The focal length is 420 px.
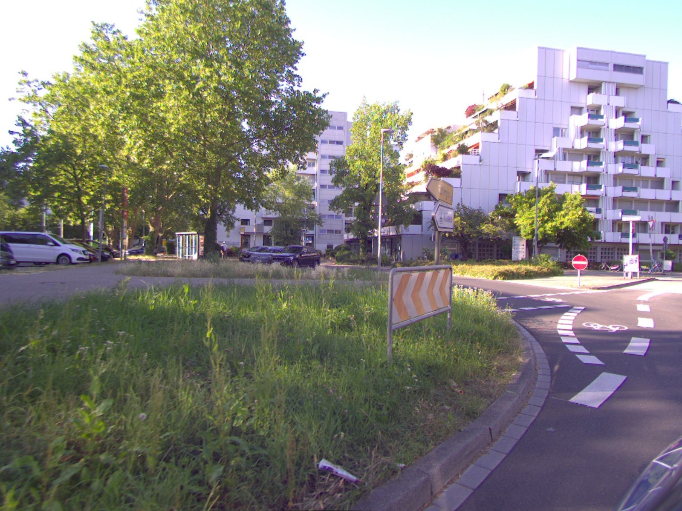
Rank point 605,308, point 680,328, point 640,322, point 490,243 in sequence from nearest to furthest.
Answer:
point 680,328 < point 640,322 < point 605,308 < point 490,243

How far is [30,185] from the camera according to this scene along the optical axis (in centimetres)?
2717

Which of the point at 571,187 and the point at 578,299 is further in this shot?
the point at 571,187

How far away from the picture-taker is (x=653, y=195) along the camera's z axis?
183 ft

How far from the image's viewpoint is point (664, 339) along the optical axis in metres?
7.26

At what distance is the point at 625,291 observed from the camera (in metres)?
15.2

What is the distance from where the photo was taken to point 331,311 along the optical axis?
6373mm

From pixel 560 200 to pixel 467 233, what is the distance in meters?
10.3

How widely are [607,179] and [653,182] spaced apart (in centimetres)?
776

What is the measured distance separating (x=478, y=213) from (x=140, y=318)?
146 feet

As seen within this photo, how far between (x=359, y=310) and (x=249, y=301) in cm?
174

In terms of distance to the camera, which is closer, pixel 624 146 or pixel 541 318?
pixel 541 318

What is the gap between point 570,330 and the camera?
8041 millimetres

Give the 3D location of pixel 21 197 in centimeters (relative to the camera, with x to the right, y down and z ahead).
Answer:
(-2397, -418, 3081)

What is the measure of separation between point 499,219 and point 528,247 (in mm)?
3952

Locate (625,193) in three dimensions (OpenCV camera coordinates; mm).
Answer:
(35786, -7458, 54404)

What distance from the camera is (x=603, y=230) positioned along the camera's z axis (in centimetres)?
5240

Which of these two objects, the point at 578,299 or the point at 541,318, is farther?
the point at 578,299

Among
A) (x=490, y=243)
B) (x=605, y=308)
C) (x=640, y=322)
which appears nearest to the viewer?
(x=640, y=322)

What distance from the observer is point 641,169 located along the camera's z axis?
53.2 m

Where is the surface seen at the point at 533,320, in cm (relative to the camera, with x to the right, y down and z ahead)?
(408, 132, 917)

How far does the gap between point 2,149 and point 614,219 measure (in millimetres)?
62353

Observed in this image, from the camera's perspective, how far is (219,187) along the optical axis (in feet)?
108
